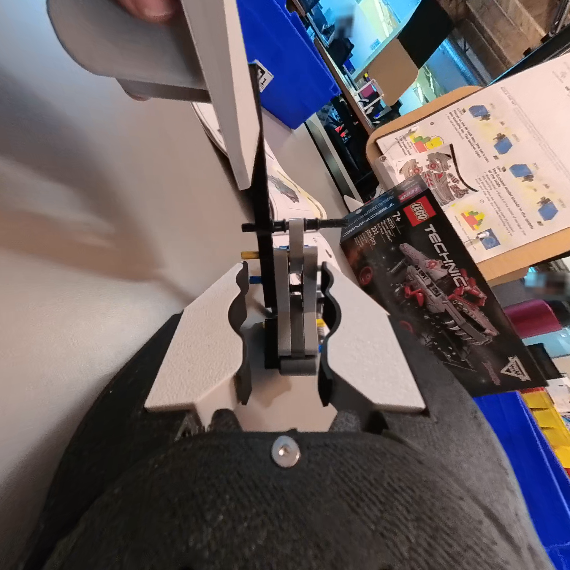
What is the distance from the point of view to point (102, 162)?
0.146 m

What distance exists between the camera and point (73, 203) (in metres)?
0.124

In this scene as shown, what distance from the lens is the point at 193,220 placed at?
17.9 cm

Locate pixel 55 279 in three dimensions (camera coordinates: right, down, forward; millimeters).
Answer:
(-102, -2, 106)

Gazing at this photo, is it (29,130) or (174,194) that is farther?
(174,194)

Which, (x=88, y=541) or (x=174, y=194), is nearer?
(x=88, y=541)

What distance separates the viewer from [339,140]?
88.32 inches

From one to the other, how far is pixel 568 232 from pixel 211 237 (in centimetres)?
54.1

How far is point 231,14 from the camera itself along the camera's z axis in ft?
0.240

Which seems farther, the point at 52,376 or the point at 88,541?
the point at 52,376

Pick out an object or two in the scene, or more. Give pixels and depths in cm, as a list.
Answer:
- board (493, 148): 41.6 cm
- axle (320, 222): 12.9 cm
- grey assembly (296, 311): 14.7 cm

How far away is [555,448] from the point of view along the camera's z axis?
1.328m

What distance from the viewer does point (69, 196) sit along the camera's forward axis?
12.5 cm

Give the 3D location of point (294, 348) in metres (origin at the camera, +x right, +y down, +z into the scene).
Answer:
(0.006, 0.038, 0.142)

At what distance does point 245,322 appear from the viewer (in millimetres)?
175

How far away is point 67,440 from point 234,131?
0.132 meters

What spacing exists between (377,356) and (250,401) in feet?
0.338

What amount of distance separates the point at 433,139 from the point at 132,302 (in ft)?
1.797
